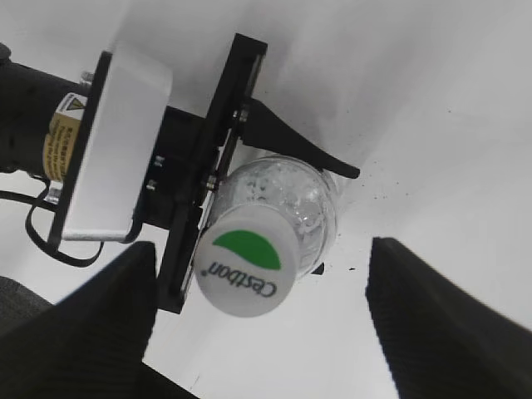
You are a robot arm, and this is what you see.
[request] Shift the hand to face the cap at (245, 259): how much over and up or down?
[reply] Shift 0.5cm left and 0.3cm up.
[request] what is distance of the cap at (245, 259) to the camera
[reply] That's 12.0cm.
